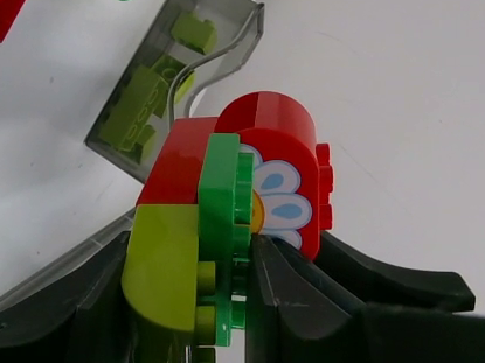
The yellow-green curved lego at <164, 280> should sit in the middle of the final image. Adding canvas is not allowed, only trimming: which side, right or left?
right

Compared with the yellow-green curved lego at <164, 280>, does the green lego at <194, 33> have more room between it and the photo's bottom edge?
yes

